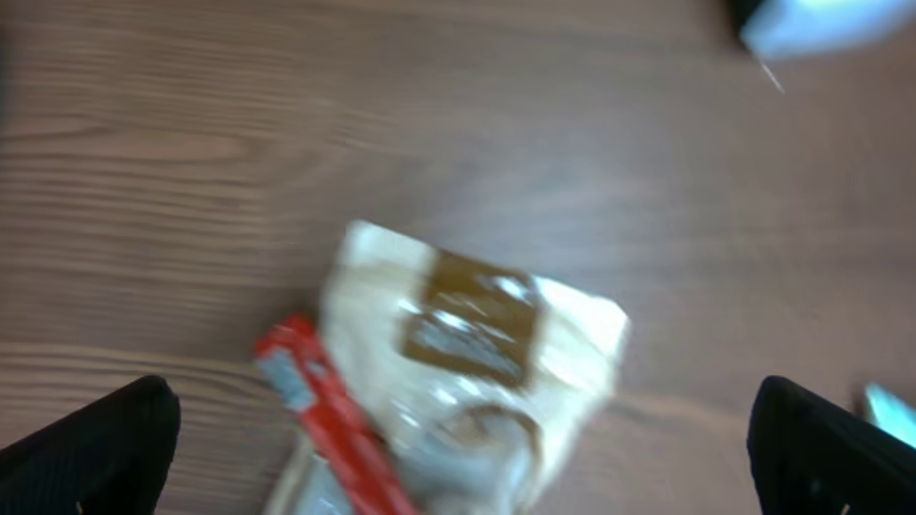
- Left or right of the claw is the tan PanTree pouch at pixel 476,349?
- right
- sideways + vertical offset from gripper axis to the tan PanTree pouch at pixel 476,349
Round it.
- right by 1 cm / down by 11 cm
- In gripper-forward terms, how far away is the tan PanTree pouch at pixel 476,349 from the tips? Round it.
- 14 cm
